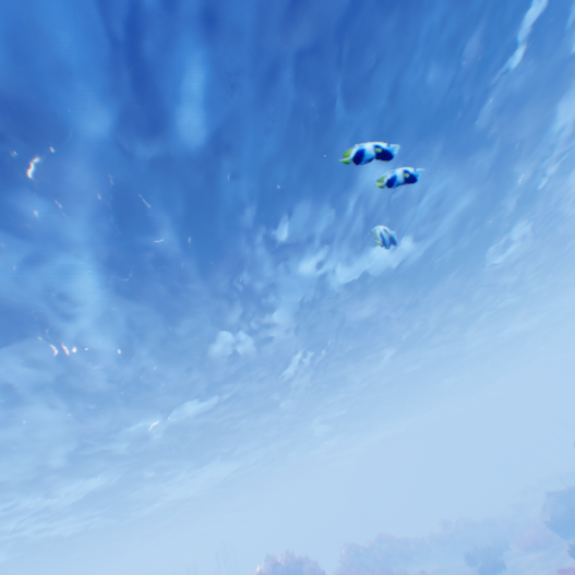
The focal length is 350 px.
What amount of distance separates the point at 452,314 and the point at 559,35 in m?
19.6

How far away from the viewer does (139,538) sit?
156 ft

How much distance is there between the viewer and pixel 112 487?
27244 millimetres

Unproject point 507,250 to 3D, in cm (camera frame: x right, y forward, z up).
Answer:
(1343, 2222, 236)

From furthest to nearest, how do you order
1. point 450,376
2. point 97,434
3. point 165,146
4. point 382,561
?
1. point 450,376
2. point 382,561
3. point 97,434
4. point 165,146

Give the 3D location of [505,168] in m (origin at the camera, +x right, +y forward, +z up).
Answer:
(9.32, 15.35, 5.16)

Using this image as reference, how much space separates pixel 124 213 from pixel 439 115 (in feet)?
34.1

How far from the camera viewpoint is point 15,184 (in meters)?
7.72

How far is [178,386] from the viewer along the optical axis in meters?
18.8

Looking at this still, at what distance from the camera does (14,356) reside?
12.0 metres

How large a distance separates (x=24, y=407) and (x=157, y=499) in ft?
86.0

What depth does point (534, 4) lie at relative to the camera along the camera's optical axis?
9.75 meters

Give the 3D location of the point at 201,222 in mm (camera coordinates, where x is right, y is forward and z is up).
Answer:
(-2764, 10832, 2102)

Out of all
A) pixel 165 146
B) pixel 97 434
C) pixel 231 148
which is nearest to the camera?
pixel 165 146

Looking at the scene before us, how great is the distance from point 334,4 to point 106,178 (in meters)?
6.80

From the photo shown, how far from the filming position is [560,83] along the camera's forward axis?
12.6 metres

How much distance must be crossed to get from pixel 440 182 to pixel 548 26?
5438 millimetres

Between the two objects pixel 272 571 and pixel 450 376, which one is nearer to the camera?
pixel 272 571

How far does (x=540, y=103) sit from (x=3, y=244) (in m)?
18.2

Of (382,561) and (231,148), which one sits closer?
(231,148)

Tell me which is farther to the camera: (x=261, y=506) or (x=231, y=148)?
(x=261, y=506)

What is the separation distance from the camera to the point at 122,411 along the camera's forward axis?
18468 millimetres

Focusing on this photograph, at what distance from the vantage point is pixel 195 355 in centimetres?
1699
